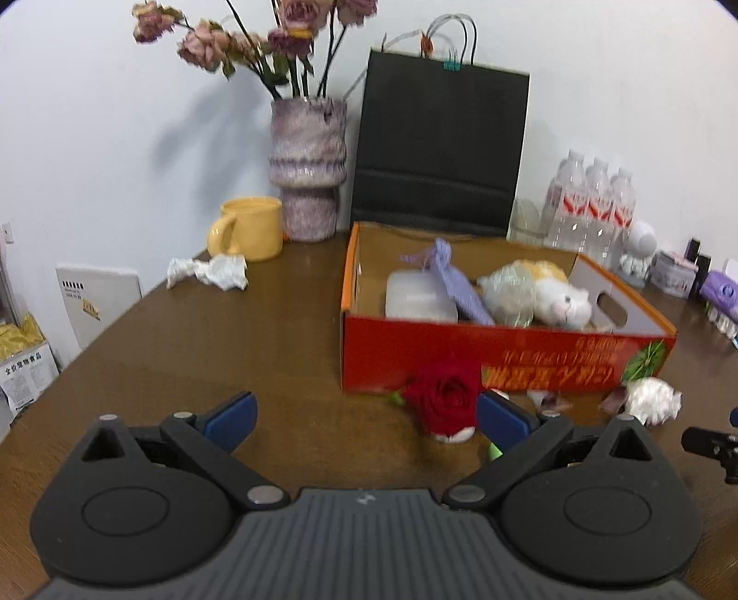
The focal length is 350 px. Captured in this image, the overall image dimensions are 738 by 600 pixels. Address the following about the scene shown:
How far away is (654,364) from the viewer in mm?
249

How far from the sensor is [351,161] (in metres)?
0.565

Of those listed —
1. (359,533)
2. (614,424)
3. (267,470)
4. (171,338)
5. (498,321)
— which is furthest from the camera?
(498,321)

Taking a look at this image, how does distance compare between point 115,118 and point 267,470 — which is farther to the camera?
point 115,118

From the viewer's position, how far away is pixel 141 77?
0.523 metres

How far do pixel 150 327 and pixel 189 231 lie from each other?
0.461 meters

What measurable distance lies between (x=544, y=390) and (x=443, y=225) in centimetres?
33.6

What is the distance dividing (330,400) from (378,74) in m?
0.460

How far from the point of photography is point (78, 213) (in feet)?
2.253

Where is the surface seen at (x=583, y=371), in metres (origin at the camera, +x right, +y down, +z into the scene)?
(0.185, 0.053, 0.250)

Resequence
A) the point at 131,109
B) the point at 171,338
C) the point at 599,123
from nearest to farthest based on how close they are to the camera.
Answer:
the point at 171,338, the point at 599,123, the point at 131,109

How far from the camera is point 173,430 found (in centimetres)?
7.9

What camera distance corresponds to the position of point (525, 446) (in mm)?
76

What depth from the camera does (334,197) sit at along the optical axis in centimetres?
57.0

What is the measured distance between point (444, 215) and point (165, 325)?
1.391 ft

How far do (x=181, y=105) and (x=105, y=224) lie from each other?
389 millimetres

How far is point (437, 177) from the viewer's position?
1.625 ft

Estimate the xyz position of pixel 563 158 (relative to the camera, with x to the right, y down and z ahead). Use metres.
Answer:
(0.384, -0.295, 0.548)

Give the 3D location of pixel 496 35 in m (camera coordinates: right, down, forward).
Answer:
(0.238, -0.502, 0.448)

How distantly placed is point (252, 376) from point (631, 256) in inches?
29.21

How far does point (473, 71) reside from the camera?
41.6 centimetres

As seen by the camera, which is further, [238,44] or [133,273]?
[133,273]

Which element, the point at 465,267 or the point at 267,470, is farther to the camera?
the point at 465,267
